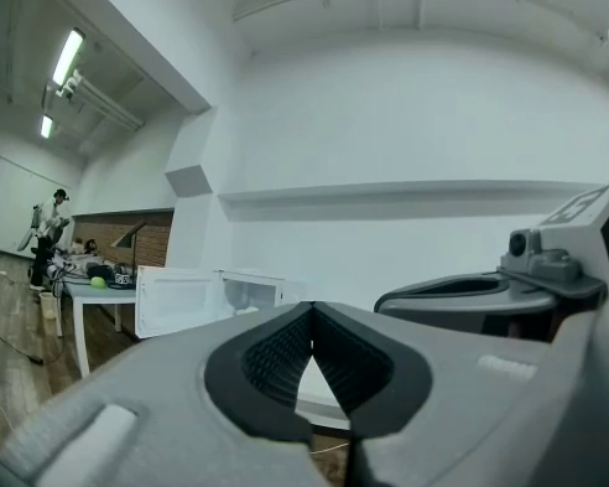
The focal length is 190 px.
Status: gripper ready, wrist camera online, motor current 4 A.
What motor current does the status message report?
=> 4 A
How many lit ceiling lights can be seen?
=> Two
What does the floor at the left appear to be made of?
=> Wood
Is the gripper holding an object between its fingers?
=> No
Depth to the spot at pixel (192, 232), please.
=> ~119.1 centimetres.
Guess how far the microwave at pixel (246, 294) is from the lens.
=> ~108.2 centimetres.
